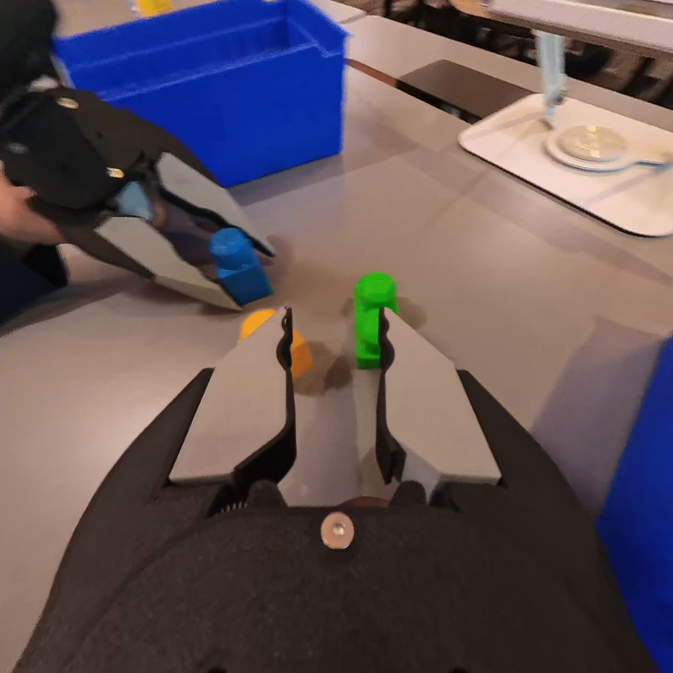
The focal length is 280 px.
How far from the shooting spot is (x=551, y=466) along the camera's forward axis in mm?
64

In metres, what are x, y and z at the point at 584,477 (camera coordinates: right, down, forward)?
(0.142, 0.081, 0.162)

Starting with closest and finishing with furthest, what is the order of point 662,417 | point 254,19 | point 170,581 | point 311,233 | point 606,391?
point 170,581 < point 662,417 < point 606,391 < point 311,233 < point 254,19

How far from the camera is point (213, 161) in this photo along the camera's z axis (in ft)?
0.968

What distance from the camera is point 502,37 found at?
2102 mm

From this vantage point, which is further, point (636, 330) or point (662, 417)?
point (636, 330)

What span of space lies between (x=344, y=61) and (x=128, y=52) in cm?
28.7

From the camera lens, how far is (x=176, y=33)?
0.345m

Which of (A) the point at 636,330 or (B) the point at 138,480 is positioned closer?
(B) the point at 138,480

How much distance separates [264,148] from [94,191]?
0.184 m

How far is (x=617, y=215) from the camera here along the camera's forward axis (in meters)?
0.251

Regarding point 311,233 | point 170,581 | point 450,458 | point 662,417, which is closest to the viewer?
point 170,581

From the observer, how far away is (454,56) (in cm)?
44.6

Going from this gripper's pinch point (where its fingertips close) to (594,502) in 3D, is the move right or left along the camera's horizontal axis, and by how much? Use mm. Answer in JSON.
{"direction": "right", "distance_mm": 142}

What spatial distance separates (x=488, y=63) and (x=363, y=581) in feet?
2.059

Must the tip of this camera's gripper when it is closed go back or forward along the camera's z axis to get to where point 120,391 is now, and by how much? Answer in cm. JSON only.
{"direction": "forward", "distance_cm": 6.0}

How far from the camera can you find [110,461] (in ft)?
0.617

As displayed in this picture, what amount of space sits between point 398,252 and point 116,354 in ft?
0.829

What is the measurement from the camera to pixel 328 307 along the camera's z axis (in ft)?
0.769

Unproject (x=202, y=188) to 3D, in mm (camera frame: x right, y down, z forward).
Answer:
(-100, -111, 212)

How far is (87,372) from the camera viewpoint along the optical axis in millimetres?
223

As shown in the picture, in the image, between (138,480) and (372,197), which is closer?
(138,480)

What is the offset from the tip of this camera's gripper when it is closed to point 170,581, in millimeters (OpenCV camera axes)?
(-25, 52, -109)

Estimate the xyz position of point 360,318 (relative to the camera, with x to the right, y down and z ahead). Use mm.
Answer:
(17, -13, 202)

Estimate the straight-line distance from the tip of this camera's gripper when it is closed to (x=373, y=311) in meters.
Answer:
0.040

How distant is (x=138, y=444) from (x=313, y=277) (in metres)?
0.201

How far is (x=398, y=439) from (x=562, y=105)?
1.577 ft
